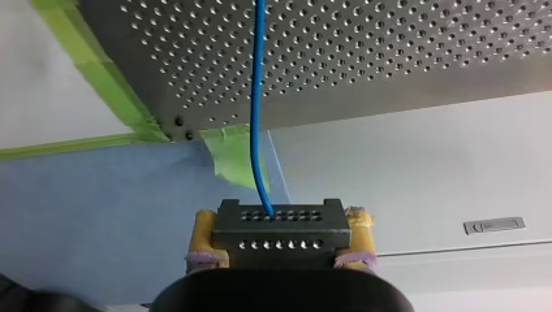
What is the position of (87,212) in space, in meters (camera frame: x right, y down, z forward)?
(-0.333, 0.080, 0.690)

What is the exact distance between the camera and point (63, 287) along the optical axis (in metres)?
0.897

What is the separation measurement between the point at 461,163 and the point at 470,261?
1.125 ft

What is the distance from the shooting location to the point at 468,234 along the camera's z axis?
2.737ft

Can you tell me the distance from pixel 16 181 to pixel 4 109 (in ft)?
0.594

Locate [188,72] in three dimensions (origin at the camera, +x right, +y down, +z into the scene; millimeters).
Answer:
(-98, -104, 430)

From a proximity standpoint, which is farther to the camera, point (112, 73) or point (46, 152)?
point (46, 152)

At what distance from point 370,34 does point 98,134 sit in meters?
0.378

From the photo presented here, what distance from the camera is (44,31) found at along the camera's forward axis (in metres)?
0.388

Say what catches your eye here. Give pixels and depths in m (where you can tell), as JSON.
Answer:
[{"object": "black perforated connector", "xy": [280, 242], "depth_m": 0.113}, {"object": "perforated table", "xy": [365, 59], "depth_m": 0.416}, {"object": "blue cable", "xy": [257, 98]}]

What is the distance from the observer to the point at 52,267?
2.715ft

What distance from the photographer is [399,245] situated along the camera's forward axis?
866 millimetres

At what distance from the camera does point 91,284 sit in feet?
2.905

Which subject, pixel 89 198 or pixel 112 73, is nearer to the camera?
pixel 112 73

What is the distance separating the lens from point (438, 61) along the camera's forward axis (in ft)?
1.386

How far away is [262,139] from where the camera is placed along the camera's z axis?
21.79 inches

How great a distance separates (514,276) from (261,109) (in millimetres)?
797

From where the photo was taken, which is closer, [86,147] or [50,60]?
[50,60]
